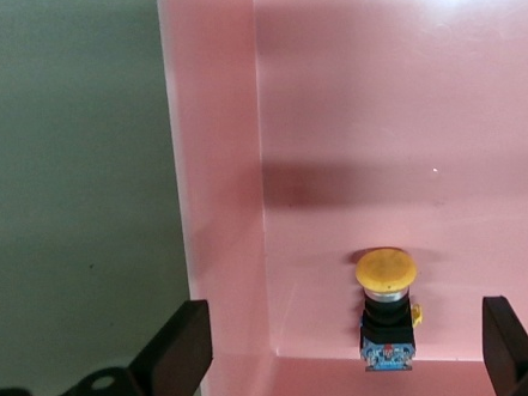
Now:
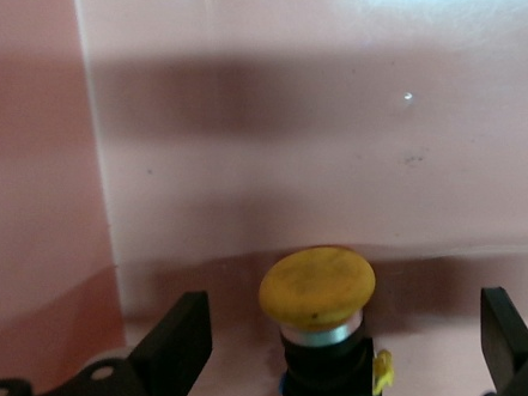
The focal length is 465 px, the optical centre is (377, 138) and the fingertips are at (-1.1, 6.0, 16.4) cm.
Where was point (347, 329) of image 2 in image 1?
[400, 294]
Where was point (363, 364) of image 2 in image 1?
[407, 312]
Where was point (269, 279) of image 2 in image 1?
[361, 266]
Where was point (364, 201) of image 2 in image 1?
[410, 224]
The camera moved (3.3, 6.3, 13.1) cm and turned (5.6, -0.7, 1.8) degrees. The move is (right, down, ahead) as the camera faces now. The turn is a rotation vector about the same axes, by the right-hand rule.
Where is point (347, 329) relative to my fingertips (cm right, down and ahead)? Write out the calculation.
Match in image 1: (400, 294)
Lens distortion: small
Without the rotation = (400, 294) rotated by (-5.6, 0.7, -1.8) degrees = (413, 346)
Shift in x = 413 − 347 = 66 px
Pixels from centre = 413 − 377 = 36 px
Depth = (focal length × move right − pixels from centre × move ahead) / shift = (465 × 3.3 − 36 × 13.1) / 66 = (1534.5 − 471.6) / 66 = 1062.9 / 66 = 16.1 cm
Right of the camera = (x − centre x) × depth / focal length = (347 − 377) × 16.1 / 465 = -1.0 cm
Down from the camera = (y − centre y) × depth / focal length = (329 − 138) × 16.1 / 465 = 6.6 cm
Offset = (right, down, depth) − fingertips = (-1.0, 6.6, 16.1) − (-1.1, 6.0, 16.4) = (0.1, 0.6, -0.3) cm
If I closed now, would that point be between the fingertips? yes
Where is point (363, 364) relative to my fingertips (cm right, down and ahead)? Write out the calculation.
Match in image 1: (407, 312)
Lens distortion: small
Without the rotation = (407, 312) rotated by (-5.6, 0.7, -1.8) degrees = (421, 365)
Shift in x = 421 − 363 = 58 px
Pixels from centre = 421 − 377 = 44 px
Depth = (focal length × move right − pixels from centre × move ahead) / shift = (465 × 3.3 − 44 × 13.1) / 58 = (1534.5 − 576.4) / 58 = 958.1 / 58 = 16.5 cm
Right of the camera = (x − centre x) × depth / focal length = (363 − 377) × 16.5 / 465 = -0.5 cm
Down from the camera = (y − centre y) × depth / focal length = (364 − 138) × 16.5 / 465 = 8.0 cm
Offset = (right, down, depth) − fingertips = (-0.5, 8.0, 16.5) − (-1.1, 6.0, 16.4) = (0.6, 2.0, 0.1) cm
If I closed now, would that point be between the fingertips? no
